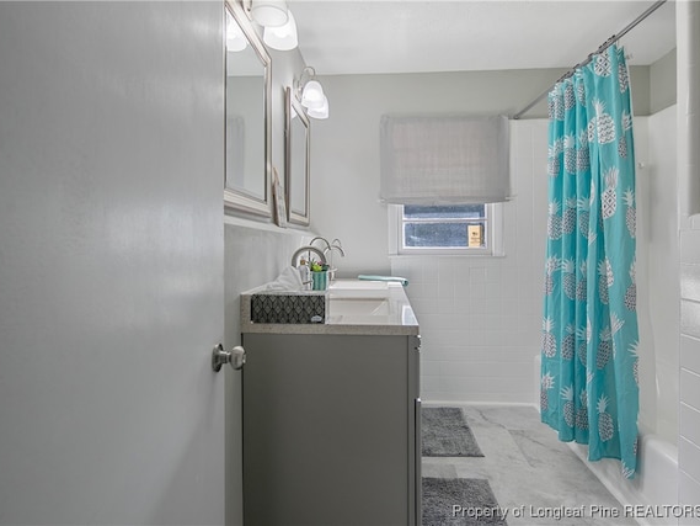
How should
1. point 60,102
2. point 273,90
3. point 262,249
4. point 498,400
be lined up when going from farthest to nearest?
point 498,400, point 273,90, point 262,249, point 60,102

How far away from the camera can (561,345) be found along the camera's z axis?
205cm

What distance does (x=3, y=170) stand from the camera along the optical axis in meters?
0.35

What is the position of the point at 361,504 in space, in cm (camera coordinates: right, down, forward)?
(4, 81, 133)

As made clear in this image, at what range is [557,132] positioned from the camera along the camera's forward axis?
7.29 ft

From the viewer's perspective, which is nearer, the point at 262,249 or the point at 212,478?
the point at 212,478

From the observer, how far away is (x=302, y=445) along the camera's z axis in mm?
1362

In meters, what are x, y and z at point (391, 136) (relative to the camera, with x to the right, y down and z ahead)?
(0.32, -0.95, 2.94)

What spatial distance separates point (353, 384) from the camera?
4.38 ft

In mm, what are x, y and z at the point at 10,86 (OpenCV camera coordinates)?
(-298, -155, 354)

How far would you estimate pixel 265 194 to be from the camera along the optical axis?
5.95ft

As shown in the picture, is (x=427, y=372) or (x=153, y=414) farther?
(x=427, y=372)

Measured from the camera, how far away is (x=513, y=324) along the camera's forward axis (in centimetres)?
286

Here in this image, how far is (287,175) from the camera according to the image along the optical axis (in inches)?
90.1

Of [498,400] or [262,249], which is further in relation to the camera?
[498,400]

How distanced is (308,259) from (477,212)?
1.37 m

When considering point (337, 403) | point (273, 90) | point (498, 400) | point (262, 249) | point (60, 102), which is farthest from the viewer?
point (498, 400)

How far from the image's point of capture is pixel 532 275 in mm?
2860

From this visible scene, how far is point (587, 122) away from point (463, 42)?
3.23 feet

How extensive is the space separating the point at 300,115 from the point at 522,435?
8.02 ft

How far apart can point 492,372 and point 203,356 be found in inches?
102

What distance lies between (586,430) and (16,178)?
2.33 meters

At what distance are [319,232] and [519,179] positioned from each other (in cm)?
154
